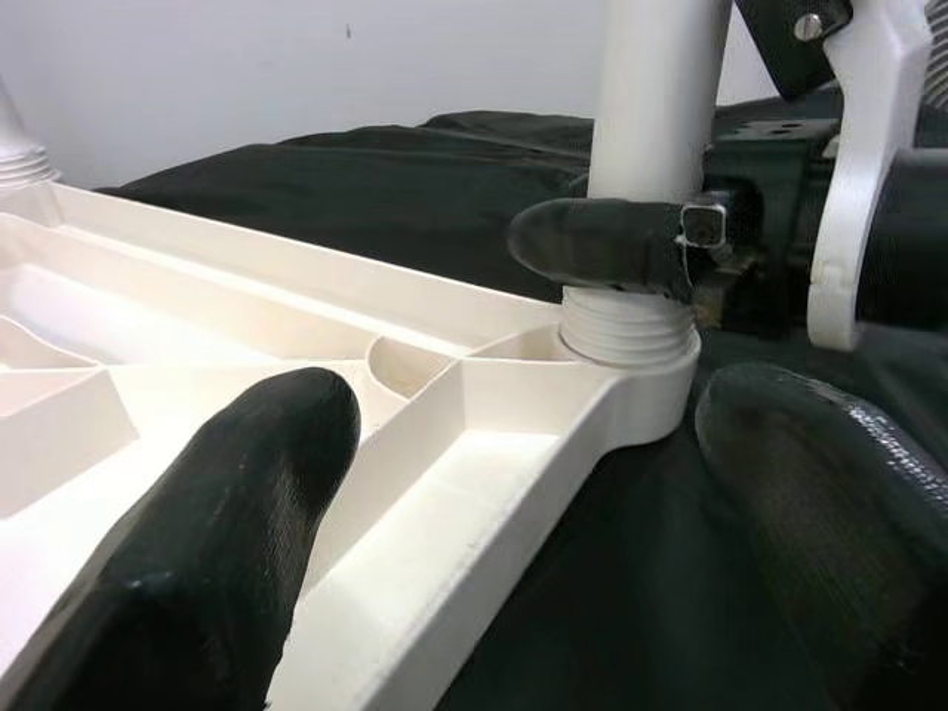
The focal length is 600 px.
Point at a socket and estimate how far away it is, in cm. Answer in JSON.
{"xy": [630, 334], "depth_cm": 20.7}
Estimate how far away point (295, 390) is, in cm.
8.7
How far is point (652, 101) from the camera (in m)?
0.176
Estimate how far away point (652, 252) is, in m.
0.172
